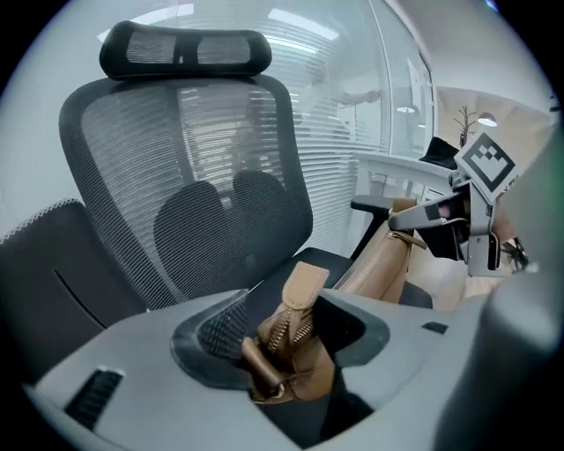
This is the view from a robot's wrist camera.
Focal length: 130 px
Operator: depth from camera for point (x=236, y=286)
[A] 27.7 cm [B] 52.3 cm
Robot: A
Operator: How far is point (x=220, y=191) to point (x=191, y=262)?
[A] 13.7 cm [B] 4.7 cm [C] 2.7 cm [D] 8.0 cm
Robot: A
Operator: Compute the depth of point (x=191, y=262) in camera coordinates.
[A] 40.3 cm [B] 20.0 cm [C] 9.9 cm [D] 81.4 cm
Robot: B
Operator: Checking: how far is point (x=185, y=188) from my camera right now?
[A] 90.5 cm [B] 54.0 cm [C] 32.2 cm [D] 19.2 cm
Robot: D
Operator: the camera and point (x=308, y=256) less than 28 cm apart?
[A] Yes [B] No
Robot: B
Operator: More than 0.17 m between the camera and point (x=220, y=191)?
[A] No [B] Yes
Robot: B
